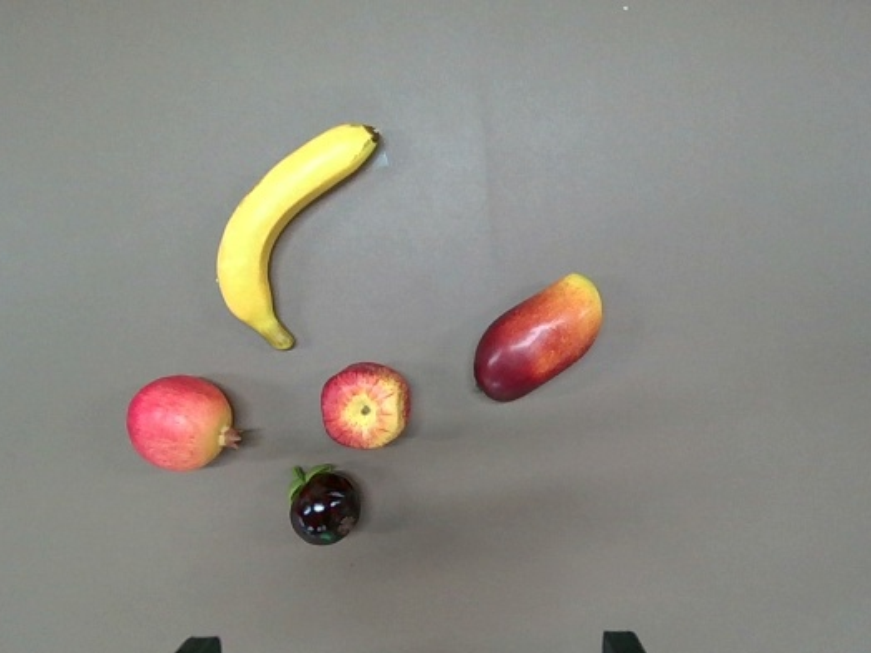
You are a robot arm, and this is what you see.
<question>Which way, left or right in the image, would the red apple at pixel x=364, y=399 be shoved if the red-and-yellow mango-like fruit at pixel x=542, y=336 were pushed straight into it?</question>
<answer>Left.</answer>
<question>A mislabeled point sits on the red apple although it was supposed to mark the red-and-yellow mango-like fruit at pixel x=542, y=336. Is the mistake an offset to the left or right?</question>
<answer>Left.</answer>
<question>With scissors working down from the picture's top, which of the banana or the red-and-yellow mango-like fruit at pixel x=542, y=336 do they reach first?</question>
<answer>The banana.</answer>
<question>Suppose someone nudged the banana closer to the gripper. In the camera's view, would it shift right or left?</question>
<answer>Right.</answer>
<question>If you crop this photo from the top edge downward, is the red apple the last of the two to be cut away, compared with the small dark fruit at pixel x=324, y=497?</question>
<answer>No.</answer>
